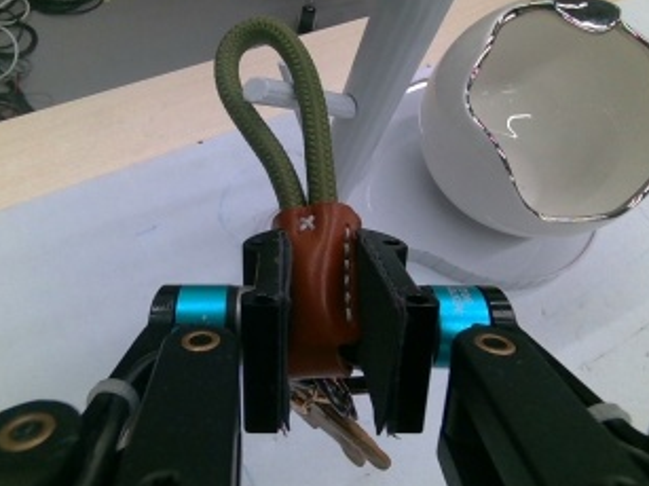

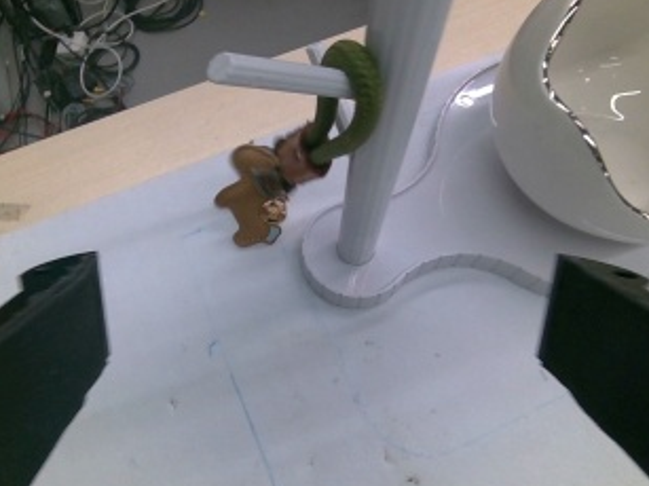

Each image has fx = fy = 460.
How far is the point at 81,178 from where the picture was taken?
approx. 30.1 cm

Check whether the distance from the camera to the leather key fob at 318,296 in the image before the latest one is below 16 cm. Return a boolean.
true

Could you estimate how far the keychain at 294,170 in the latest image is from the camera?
approx. 17.2 cm

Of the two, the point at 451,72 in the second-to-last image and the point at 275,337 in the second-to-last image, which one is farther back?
the point at 451,72 in the second-to-last image

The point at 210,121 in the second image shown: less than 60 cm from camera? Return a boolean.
true

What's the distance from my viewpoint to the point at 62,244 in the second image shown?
approx. 26.0 cm

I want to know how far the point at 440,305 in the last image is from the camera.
approx. 25.3 cm

